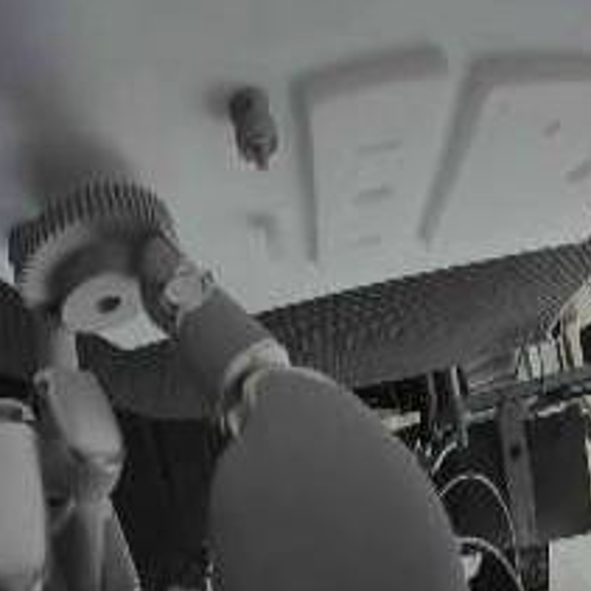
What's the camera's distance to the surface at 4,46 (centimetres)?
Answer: It's 7.4 centimetres away.
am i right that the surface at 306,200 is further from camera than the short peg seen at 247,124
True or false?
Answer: true
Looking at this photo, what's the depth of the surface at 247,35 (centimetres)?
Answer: That's 10.2 centimetres.
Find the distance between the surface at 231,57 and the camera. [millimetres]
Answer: Estimated at 107 millimetres.
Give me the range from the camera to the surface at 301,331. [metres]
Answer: About 0.356 metres from the camera.
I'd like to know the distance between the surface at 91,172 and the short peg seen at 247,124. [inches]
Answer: My estimate is 2.4 inches.
